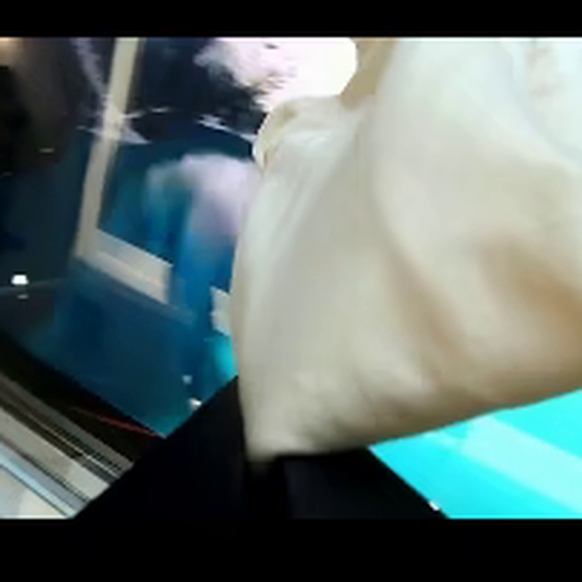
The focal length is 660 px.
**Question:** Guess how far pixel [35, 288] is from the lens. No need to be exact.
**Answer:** About 58 cm.

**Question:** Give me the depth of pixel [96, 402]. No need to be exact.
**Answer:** 56 cm.

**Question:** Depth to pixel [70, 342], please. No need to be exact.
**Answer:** I'd estimate 57 cm.

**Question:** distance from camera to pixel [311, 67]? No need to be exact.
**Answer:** 42 cm from the camera.

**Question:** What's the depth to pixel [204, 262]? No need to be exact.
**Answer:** It's 48 cm away.

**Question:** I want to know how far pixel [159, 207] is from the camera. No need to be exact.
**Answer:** Somewhere near 50 cm.

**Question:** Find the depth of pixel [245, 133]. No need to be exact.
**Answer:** Pixel [245, 133] sits about 45 cm away.

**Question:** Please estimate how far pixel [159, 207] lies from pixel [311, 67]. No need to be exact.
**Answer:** approx 16 cm

